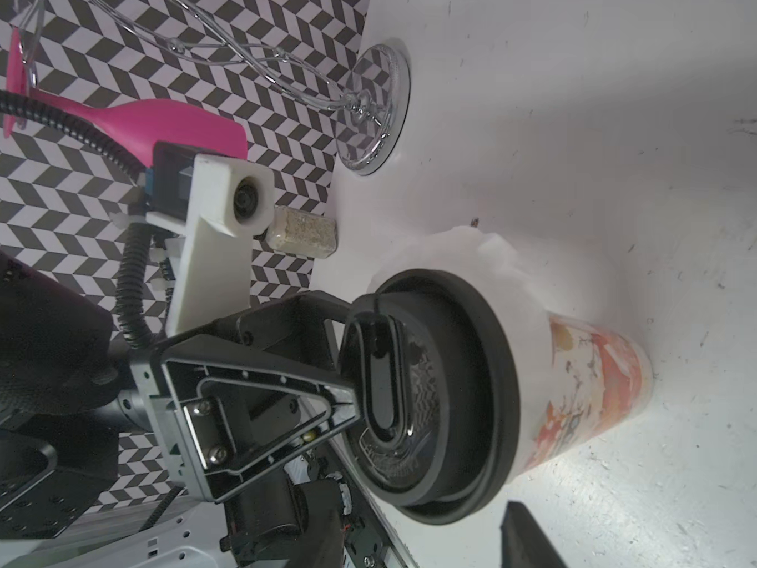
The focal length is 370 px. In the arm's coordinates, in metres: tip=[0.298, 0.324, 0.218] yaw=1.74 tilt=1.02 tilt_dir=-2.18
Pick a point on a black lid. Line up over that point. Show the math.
Black lid: at (443, 396)
Going straight down, the gripper lands at: (387, 522)
Error right in the image ~ 0.003 m
Error up in the image ~ 0.029 m
Image right, in the arm's axes = (cos(yaw), sin(yaw)) = (cos(1.74), sin(1.74)) = (-0.168, 0.986)
Image up, in the arm's axes = (-sin(yaw), cos(yaw)) = (-0.986, -0.168)
Move = error right * image right + error up * image up = 0.003 * (-0.168, 0.986) + 0.029 * (-0.986, -0.168) = (-0.029, -0.002) m
New position = tip + move = (0.298, 0.324) + (-0.029, -0.002) = (0.269, 0.322) m
Length of the move = sqrt((-0.029)**2 + (-0.002)**2) = 0.029 m
Lined up before the move (within 0.02 m)? 0.029 >= 0.02, so no
